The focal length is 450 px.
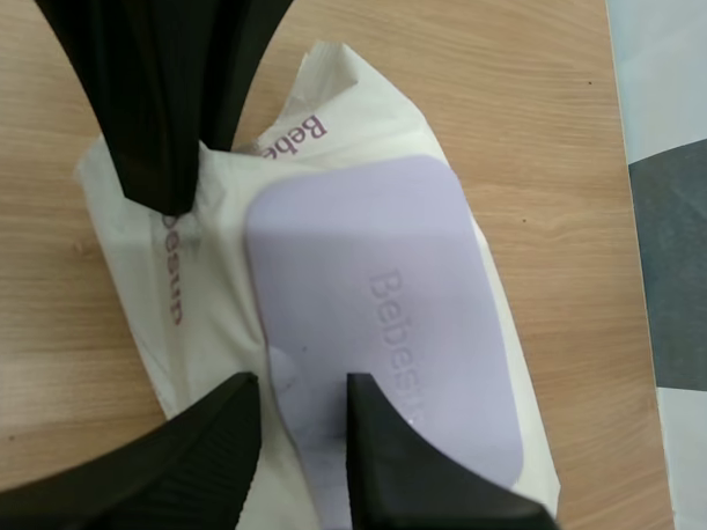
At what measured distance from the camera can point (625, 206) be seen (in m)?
0.308

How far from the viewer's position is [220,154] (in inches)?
4.41

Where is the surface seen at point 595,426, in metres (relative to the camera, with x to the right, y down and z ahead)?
(0.145, 0.097, 0.267)

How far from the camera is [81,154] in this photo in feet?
0.551

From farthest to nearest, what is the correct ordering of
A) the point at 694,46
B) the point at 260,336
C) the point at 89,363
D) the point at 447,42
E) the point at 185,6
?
the point at 694,46
the point at 447,42
the point at 89,363
the point at 260,336
the point at 185,6

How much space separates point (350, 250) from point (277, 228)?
2.2 cm

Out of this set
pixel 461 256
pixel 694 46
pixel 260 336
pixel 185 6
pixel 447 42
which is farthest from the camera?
pixel 694 46

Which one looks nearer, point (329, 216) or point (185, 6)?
point (185, 6)

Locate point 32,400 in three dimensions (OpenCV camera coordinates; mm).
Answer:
(-110, 47, 152)

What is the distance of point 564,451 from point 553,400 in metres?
0.030

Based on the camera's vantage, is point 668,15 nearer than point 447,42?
No

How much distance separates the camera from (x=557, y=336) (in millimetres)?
263

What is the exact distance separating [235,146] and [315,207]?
92 mm

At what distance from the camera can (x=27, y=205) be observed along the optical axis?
0.519 feet

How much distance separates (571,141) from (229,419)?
0.282m

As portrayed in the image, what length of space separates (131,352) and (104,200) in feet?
0.228

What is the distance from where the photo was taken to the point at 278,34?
0.210m

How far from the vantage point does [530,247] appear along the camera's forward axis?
26.3cm

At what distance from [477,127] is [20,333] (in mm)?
236

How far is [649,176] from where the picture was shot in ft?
0.999

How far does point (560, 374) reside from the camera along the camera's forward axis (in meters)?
0.260

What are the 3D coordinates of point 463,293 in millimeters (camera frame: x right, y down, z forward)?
(33, 9, 136)

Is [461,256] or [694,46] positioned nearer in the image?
[461,256]
